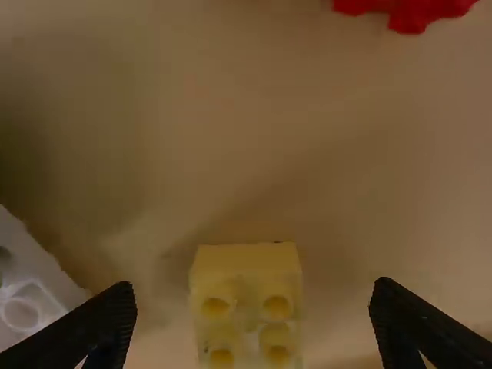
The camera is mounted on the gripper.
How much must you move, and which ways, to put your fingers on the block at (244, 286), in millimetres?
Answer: 3 mm to the left, then 10 mm up, then 6 mm back
